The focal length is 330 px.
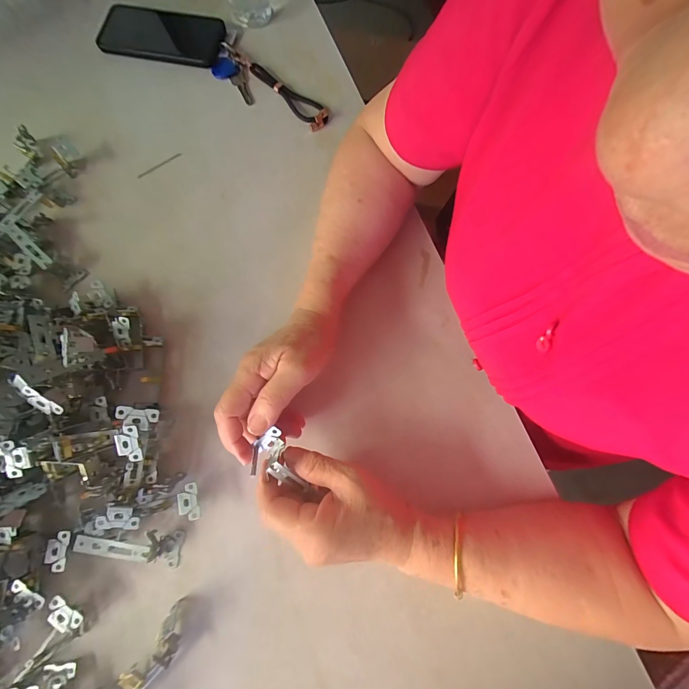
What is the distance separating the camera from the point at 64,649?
30.3 cm

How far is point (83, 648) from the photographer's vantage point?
304 millimetres

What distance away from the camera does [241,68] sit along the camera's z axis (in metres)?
0.460

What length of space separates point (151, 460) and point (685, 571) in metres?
0.430

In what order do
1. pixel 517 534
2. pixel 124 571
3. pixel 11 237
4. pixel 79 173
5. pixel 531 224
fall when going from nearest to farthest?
pixel 531 224
pixel 517 534
pixel 124 571
pixel 11 237
pixel 79 173

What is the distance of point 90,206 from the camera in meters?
0.408

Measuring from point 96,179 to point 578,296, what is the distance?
1.722 ft

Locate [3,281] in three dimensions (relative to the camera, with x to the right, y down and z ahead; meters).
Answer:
(-0.365, -0.067, 0.358)

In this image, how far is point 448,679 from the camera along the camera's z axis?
0.990 ft

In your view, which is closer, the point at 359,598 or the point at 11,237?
the point at 359,598

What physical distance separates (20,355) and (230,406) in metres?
0.212

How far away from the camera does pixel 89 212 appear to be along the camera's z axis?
40.7cm

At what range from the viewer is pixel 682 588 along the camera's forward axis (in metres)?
0.232

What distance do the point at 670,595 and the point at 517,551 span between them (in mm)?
98

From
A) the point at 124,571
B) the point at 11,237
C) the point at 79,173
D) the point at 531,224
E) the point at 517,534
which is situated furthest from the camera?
the point at 79,173

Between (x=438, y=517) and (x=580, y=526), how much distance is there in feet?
0.414

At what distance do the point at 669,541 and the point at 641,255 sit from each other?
0.700ft

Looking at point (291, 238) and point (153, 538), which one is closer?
point (153, 538)

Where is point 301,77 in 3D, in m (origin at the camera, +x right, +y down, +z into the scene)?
(-0.059, -0.371, 0.465)

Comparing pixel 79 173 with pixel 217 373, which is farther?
pixel 79 173

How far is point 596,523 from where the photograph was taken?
29.9cm

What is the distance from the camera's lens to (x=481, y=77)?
224 millimetres

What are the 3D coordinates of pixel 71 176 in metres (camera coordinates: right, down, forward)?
(-0.336, -0.207, 0.412)
